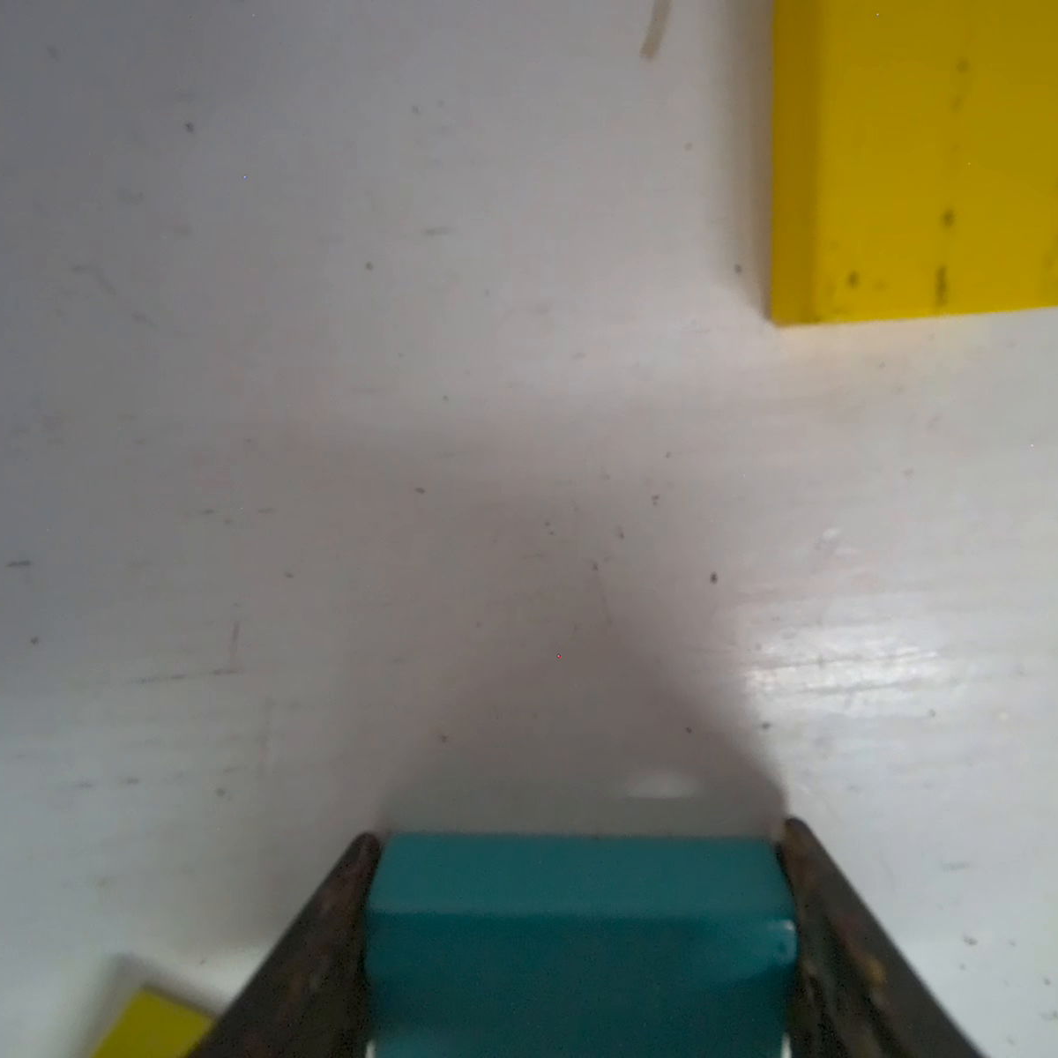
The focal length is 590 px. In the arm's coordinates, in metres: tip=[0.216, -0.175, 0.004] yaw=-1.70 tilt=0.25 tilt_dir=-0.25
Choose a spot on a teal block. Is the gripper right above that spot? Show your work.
Teal block: at (542, 945)
Where the gripper would land: (565, 853)
Offset right in the picture ≈ -0.003 m
Offset up in the picture ≈ 0.003 m
Picture right, in the arm's axes = (cos(yaw), sin(yaw)) = (cos(-1.70), sin(-1.70)) = (-0.129, -0.992)
Picture up, in the arm's axes = (-sin(yaw), cos(yaw)) = (0.992, -0.129)
Move = offset right · picture right + offset up · picture up = -0.003 · (-0.129, -0.992) + 0.003 · (0.992, -0.129) = (0.003, 0.003) m
New position = tip + move = (0.216, -0.175) + (0.003, 0.003) = (0.219, -0.172) m
Length of the move = √(0.003² + 0.003²) = 0.004 m
Lined up (within 0.02 m)? 0.004 < 0.02, so yes
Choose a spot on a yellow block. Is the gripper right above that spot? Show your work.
Yellow block: at (930, 97)
Where the gripper would land: (565, 853)
Offset right in the picture ≈ 0.034 m
Offset up in the picture ≈ 0.094 m
Picture right, in the arm's axes = (cos(yaw), sin(yaw)) = (cos(-1.70), sin(-1.70)) = (-0.129, -0.992)
Picture up, in the arm's axes = (-sin(yaw), cos(yaw)) = (0.992, -0.129)
Move = offset right · picture right + offset up · picture up = 0.034 · (-0.129, -0.992) + 0.094 · (0.992, -0.129) = (0.089, -0.046) m
New position = tip + move = (0.216, -0.175) + (0.089, -0.046) = (0.305, -0.221) m
Length of the move = √(0.089² + (-0.046)²) = 0.100 m
Lined up (within 0.02 m)? 0.100 ≥ 0.02, so no
